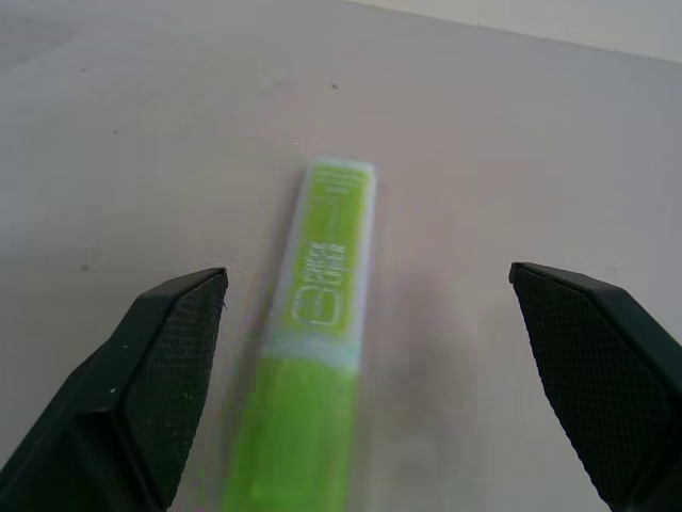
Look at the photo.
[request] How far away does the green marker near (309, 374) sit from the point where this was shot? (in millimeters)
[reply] The camera is 104 millimeters from the green marker near (309, 374).
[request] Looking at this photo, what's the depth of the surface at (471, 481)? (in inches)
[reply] Maybe 4.0 inches.
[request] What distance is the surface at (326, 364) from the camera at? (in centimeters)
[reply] 10.6 centimeters.
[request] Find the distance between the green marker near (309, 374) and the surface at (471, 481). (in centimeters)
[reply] That's roughly 4.8 centimeters.
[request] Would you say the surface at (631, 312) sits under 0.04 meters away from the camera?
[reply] no
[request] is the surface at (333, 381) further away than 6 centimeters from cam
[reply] yes
